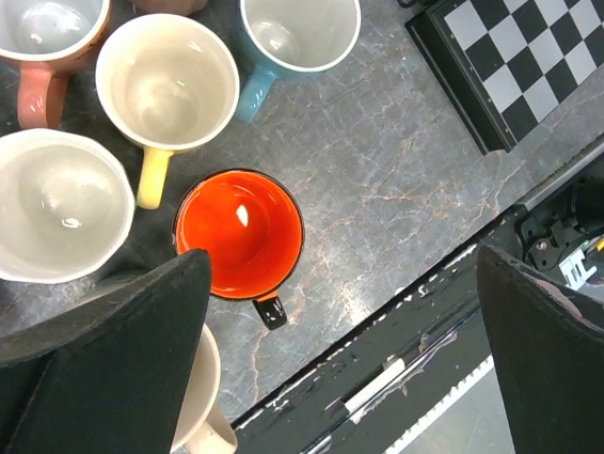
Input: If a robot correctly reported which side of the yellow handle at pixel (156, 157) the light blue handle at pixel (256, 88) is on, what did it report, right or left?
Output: Right
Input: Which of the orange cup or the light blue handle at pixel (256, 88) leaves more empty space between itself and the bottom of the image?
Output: The light blue handle
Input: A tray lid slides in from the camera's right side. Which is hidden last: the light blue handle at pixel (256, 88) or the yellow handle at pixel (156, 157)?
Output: The yellow handle
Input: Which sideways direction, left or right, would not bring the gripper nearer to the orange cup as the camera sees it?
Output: Right
